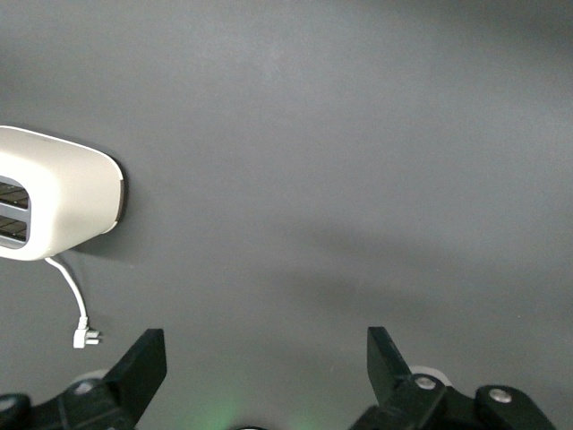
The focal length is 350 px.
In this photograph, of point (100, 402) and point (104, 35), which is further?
point (104, 35)

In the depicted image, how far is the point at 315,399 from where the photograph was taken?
635 millimetres

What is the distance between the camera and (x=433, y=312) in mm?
571

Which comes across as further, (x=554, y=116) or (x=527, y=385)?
(x=527, y=385)

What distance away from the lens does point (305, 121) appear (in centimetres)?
51.0

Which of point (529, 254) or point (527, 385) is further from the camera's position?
point (527, 385)

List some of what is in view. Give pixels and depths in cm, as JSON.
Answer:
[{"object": "toaster", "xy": [54, 192], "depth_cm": 40.5}]

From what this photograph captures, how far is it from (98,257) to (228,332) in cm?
26.1

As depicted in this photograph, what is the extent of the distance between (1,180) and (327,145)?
0.413m

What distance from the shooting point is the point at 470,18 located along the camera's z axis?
0.457 m

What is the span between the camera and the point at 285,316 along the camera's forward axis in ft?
1.956

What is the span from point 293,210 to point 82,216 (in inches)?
11.64

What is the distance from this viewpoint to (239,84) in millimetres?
505

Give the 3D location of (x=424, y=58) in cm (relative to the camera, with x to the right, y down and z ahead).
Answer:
(18.7, -22.1, 47.5)

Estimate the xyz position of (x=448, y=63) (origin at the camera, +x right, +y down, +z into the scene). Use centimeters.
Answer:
(21.9, -21.4, 47.4)

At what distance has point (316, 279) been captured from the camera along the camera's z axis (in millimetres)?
574

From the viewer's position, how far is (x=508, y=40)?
0.460m

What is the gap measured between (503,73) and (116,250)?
652 mm
